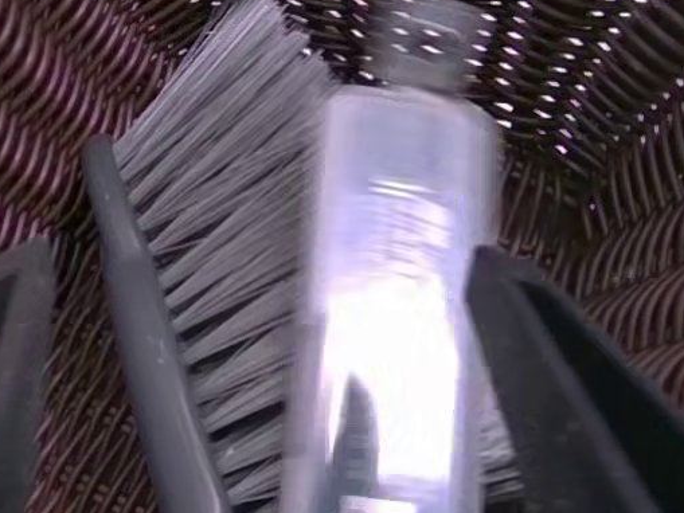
<question>Note to self: check how much farther point <557, 169> is from the camera than point <626, 44>. Tell me briefly.</question>
<answer>Estimated 4.1 cm.</answer>
<question>Report the point-to-point distance between point <557, 192> and point <204, 118>. Tell me briefly.</question>
<answer>Looks like 10.3 cm.</answer>
<question>distance from camera to point <175, 3>? Tell me briefly.</question>
<answer>24.9 cm.</answer>
<question>What depth does the camera see point <204, 118> at? Tell me briefly.</question>
<answer>About 21.4 cm from the camera.</answer>
<question>the depth at point <391, 496>? Tell me briefly.</question>
<answer>Estimated at 16.0 cm.</answer>
<question>Need depth of point <557, 192> from the camera. Answer in a sentence.</question>
<answer>I'd say 25.6 cm.</answer>
<question>Depth reading at point <69, 121>? Tell me briefly.</question>
<answer>Maybe 23.1 cm.</answer>
<question>What distance is there between point <557, 169> and point <175, 3>? Tell me briefly.</question>
<answer>Just about 11.8 cm.</answer>
